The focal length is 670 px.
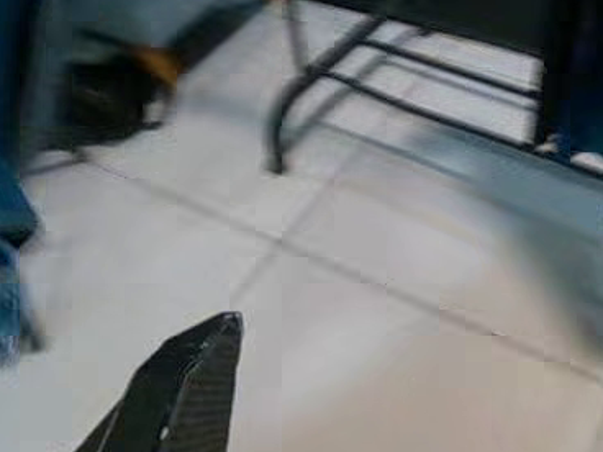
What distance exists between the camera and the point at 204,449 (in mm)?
86

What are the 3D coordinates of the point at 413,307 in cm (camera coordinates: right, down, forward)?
(16.0, 11.5, 92.8)

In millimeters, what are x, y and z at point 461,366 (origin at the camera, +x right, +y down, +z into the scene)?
(210, 184, 850)

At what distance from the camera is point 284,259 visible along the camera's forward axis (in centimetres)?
104.7

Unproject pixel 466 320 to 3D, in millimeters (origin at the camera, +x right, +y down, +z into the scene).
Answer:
(227, 130, 894)

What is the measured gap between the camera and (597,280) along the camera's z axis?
0.886 meters

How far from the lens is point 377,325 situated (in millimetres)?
920

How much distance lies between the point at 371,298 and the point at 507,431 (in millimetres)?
270

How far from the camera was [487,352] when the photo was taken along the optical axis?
85.4cm

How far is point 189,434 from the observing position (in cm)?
8.2

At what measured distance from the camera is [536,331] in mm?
857

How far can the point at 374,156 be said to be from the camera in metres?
1.171

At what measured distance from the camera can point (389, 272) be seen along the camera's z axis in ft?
3.215
